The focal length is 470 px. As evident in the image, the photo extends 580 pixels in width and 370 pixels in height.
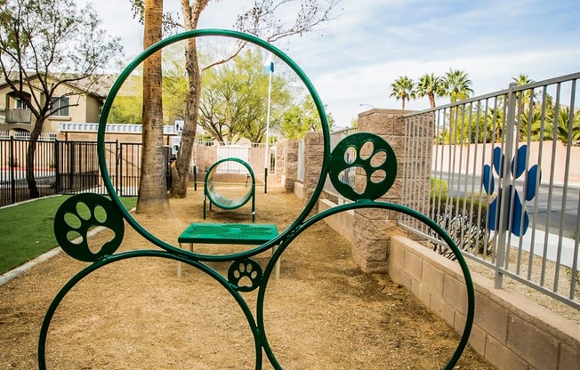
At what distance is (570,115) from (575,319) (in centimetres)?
227

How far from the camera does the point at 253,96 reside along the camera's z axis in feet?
122

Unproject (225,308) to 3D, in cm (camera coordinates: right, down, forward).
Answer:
(-61, 116, 438)

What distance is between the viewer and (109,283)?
5059 millimetres

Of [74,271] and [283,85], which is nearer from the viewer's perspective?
[74,271]

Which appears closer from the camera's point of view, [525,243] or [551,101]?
[551,101]

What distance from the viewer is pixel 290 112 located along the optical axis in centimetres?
4250

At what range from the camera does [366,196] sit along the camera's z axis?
241 cm

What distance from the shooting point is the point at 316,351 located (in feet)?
11.4

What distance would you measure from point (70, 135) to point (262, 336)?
23.2 m

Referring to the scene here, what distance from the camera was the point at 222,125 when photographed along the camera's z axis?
41.4 m

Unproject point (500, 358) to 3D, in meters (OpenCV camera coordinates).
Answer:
(1.38, 1.14, 3.05)

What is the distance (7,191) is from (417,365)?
1207 cm

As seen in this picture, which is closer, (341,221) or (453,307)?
(453,307)

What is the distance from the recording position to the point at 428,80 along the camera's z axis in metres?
54.2

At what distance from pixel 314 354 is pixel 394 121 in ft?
9.87

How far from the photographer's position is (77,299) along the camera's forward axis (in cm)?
447

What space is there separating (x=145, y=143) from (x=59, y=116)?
3163 cm

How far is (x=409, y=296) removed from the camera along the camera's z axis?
15.5 feet

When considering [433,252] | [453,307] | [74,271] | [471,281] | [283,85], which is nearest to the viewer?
[471,281]

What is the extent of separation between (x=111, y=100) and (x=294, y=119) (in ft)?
137

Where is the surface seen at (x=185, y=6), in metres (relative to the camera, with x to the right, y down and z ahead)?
(-2.88, -4.91, 12.81)

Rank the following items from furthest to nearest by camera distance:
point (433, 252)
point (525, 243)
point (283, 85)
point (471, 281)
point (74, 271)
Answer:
point (283, 85) → point (525, 243) → point (74, 271) → point (433, 252) → point (471, 281)
